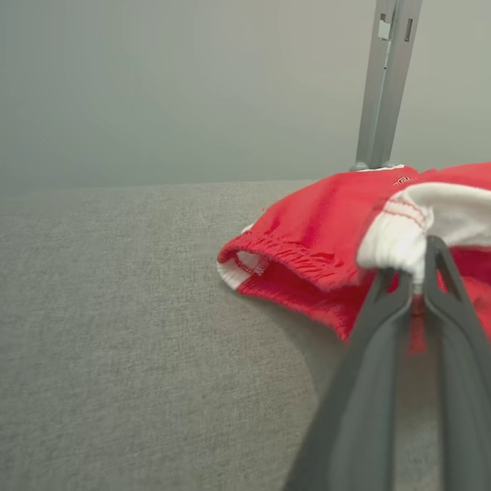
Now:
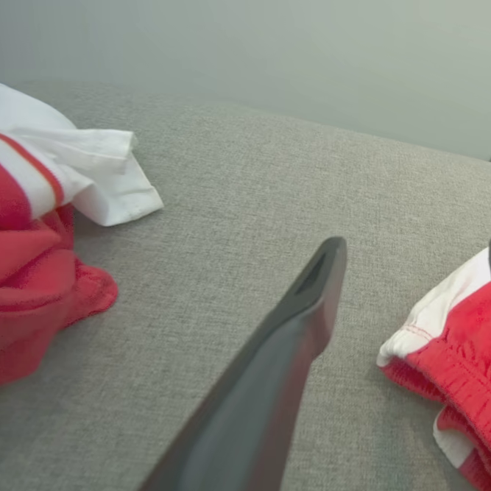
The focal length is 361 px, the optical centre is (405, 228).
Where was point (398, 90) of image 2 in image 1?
[232, 128]
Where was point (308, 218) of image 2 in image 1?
[109, 294]
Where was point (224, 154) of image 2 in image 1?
[1, 252]
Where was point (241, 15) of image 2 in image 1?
[26, 89]
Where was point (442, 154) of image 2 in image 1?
[272, 185]
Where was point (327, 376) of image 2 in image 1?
[140, 455]
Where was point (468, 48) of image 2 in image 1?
[289, 74]
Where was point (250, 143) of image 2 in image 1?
[36, 230]
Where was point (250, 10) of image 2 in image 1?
[35, 82]
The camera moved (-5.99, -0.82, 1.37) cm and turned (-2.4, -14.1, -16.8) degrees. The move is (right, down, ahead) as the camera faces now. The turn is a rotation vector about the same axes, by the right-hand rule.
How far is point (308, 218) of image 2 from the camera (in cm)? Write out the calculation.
Match in image 1: (109, 294)
Lens distortion: too large to triangulate
Estimated depth ≈ 22.8 cm
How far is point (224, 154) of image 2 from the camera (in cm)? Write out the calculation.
Match in image 1: (1, 252)
Lens distortion: too large to triangulate
Estimated depth ≈ 25.5 cm
